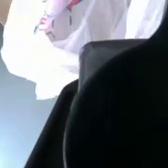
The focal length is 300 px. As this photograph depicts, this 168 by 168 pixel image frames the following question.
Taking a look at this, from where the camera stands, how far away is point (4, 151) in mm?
1469

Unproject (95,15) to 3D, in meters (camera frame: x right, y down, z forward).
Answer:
(0.018, -0.103, 0.466)

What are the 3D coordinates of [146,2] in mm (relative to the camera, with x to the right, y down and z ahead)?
(68, -87, 330)

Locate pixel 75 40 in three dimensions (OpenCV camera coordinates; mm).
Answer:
(-13, -65, 477)

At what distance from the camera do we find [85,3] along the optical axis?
484mm

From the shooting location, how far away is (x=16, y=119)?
57.45 inches

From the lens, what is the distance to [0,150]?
1487mm

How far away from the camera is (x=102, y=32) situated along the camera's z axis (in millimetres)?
449

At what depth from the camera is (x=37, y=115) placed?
1383 mm

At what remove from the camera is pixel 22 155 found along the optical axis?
1.399 meters

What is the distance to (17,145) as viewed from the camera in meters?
1.427

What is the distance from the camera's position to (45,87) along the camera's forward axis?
371 mm
